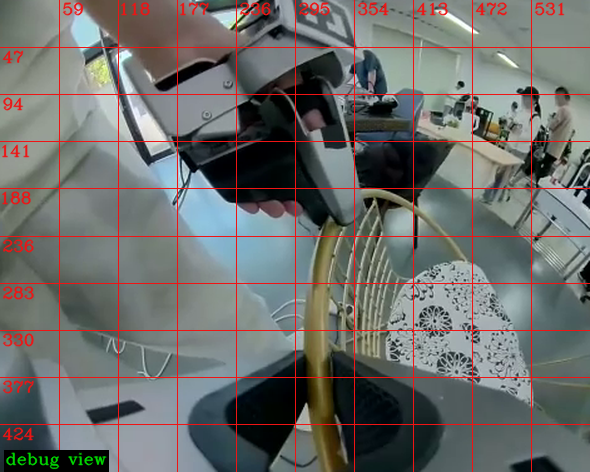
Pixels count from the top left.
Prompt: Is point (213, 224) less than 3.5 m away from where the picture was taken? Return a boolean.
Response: True

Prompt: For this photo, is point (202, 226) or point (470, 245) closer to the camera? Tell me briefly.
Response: Between point (470, 245) and point (202, 226), the nearer to the camera turns out to be point (470, 245).

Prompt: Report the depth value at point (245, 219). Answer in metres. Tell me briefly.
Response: The camera is separated from point (245, 219) by 1.56 m.

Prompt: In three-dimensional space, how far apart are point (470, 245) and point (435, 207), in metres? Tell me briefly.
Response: Measured point to point, point (470, 245) and point (435, 207) are 0.49 m apart.

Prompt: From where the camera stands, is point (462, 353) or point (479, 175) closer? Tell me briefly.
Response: Of the two, point (462, 353) and point (479, 175), the one nearest the camera is point (462, 353).

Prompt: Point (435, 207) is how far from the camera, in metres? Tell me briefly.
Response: The z-distance from the camera to point (435, 207) is 1.37 m.

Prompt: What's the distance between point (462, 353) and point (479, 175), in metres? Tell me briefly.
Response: The real-world distance between point (462, 353) and point (479, 175) is approximately 2.07 m.

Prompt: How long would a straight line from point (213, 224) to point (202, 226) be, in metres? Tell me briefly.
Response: The 3D distance between point (213, 224) and point (202, 226) comes to 0.11 m.

